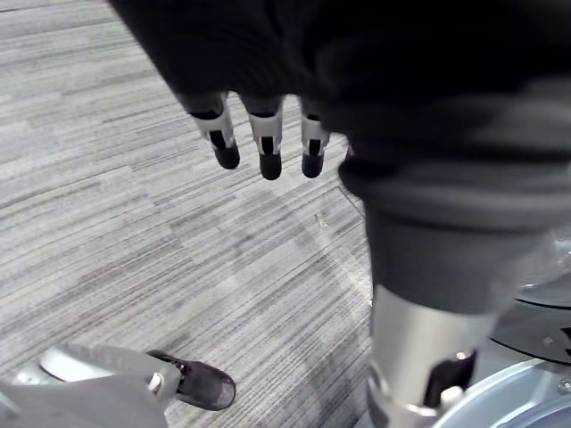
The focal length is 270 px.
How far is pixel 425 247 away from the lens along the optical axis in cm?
6.0

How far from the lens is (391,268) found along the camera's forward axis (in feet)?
0.222

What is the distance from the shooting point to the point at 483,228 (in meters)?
0.053

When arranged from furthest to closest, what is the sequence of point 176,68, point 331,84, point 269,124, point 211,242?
point 211,242
point 269,124
point 176,68
point 331,84

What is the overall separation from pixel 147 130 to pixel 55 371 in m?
0.649

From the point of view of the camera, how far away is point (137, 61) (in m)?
0.824

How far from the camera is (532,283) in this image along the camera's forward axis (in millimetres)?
351

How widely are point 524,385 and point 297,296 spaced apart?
418mm

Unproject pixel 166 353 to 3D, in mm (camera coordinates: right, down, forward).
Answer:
(-243, 255, 516)

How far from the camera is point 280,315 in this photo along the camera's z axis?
0.614 m

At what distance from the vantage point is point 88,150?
2.148 ft

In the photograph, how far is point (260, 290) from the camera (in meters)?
0.625

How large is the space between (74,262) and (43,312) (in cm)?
10.0

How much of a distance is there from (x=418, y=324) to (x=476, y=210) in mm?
33

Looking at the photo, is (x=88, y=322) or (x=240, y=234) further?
(x=240, y=234)

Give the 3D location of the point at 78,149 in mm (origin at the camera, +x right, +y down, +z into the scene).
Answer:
(-517, -171, 648)

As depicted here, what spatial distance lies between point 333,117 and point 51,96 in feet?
3.073

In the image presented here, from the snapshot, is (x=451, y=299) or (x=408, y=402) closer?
(x=451, y=299)

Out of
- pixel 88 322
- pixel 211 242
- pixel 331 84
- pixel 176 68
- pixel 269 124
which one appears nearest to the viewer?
pixel 331 84

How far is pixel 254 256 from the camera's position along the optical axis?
659mm

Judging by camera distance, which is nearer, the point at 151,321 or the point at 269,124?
the point at 269,124

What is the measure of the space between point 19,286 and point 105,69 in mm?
624

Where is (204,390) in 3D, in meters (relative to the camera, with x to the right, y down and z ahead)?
(-0.158, 0.304, 0.481)
